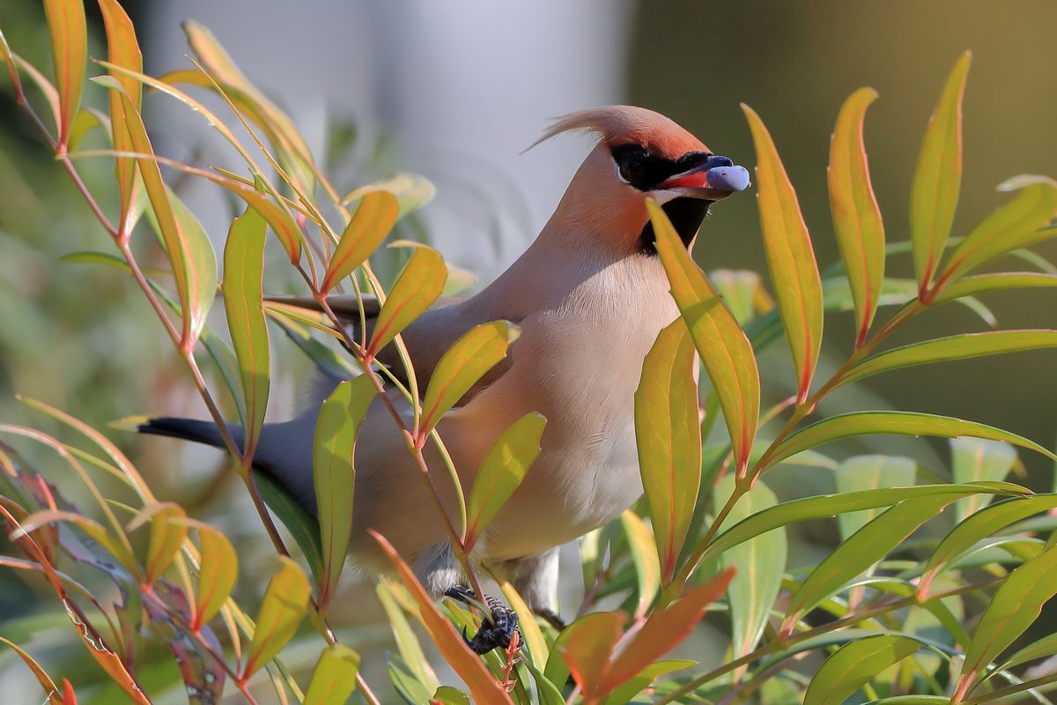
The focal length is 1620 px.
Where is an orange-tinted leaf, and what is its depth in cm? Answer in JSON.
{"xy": [787, 256], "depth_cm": 32.1}
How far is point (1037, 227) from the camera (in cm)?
30.9
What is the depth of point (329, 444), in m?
0.348
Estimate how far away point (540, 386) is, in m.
0.472
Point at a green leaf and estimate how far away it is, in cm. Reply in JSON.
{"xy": [841, 508], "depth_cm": 33.4}
